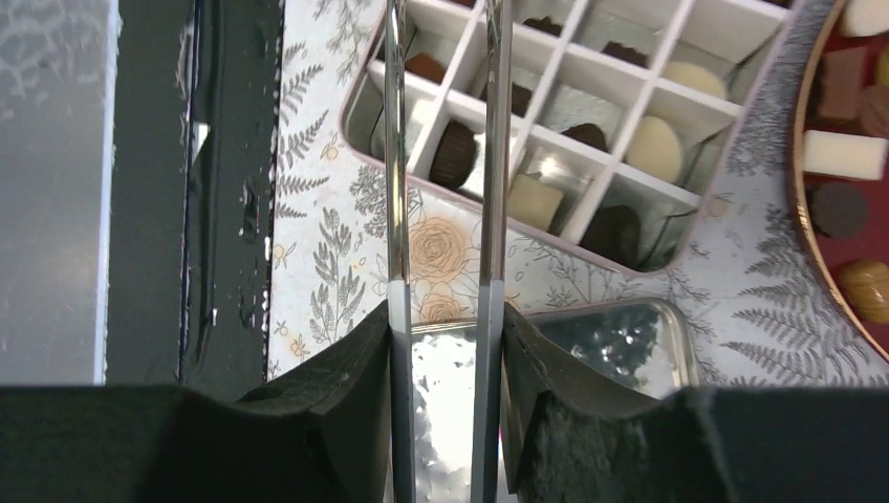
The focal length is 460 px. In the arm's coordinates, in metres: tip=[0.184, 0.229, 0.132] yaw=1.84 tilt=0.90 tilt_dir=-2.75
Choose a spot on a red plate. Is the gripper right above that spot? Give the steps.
Red plate: at (835, 252)
Going straight down, the gripper lands at: (479, 290)
Gap right in the image ≈ 0.191 m
Gap up in the image ≈ 0.022 m
Image right, in the arm's axes = (cos(yaw), sin(yaw)) = (cos(1.84), sin(1.84)) = (-0.266, 0.964)
Image up, in the arm's axes = (-sin(yaw), cos(yaw)) = (-0.964, -0.266)
Move = gap right × image right + gap up × image up = 0.191 × (-0.266, 0.964) + 0.022 × (-0.964, -0.266) = (-0.072, 0.178) m
New position = tip + move = (0.184, 0.229) + (-0.072, 0.178) = (0.112, 0.407) m
Length of the move = √((-0.072)² + 0.178²) = 0.192 m
Lined up (within 0.02 m)? 0.192 ≥ 0.02, so no
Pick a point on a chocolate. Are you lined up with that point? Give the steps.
Chocolate: at (455, 152)
Going straight down, the gripper lands at: (479, 290)
Gap right in the image ≈ -0.011 m
Gap up in the image ≈ 0.079 m
Image right, in the arm's axes = (cos(yaw), sin(yaw)) = (cos(1.84), sin(1.84)) = (-0.266, 0.964)
Image up, in the arm's axes = (-sin(yaw), cos(yaw)) = (-0.964, -0.266)
Move = gap right × image right + gap up × image up = -0.011 × (-0.266, 0.964) + 0.079 × (-0.964, -0.266) = (-0.073, -0.032) m
New position = tip + move = (0.184, 0.229) + (-0.073, -0.032) = (0.111, 0.197) m
Length of the move = √((-0.073)² + (-0.032)²) = 0.080 m
Lined up (within 0.02 m)? 0.080 ≥ 0.02, so no
